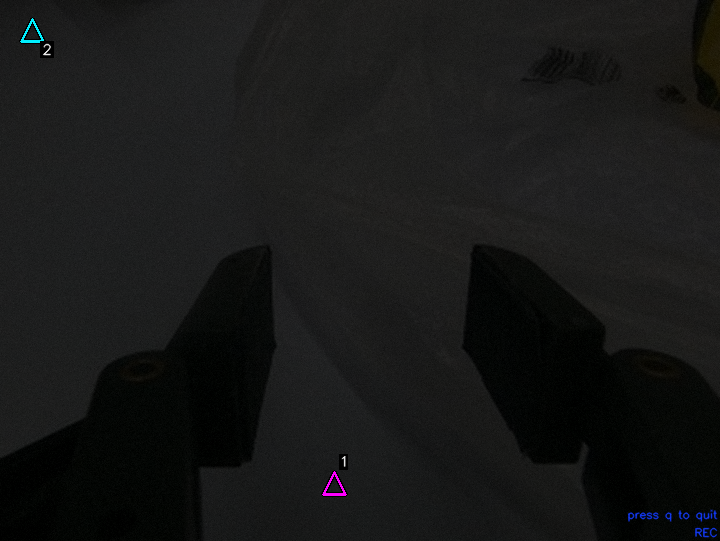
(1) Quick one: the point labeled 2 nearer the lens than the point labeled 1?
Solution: No
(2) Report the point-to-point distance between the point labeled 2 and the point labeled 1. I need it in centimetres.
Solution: 31
